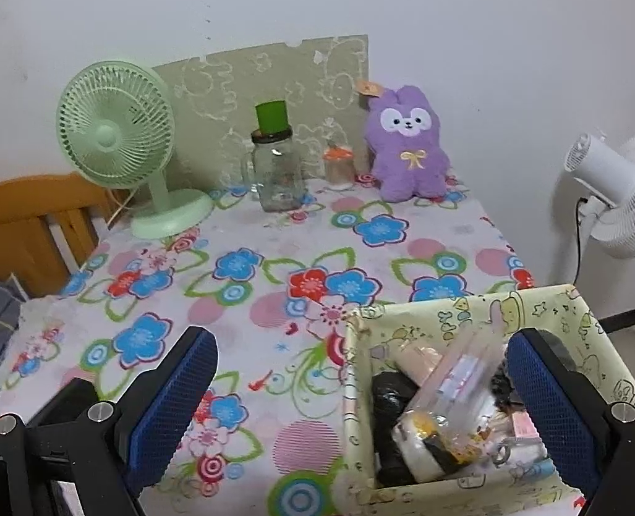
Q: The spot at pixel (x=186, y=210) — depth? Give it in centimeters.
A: 67.6 centimeters
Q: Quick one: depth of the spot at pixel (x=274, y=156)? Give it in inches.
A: 24.1 inches
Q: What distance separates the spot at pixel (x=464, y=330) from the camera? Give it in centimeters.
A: 29.0 centimeters
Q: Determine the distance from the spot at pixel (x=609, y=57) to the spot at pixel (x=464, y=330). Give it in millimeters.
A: 795 millimeters
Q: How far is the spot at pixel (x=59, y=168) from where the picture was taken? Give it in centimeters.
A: 75.4 centimeters
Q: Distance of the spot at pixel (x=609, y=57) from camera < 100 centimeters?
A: yes
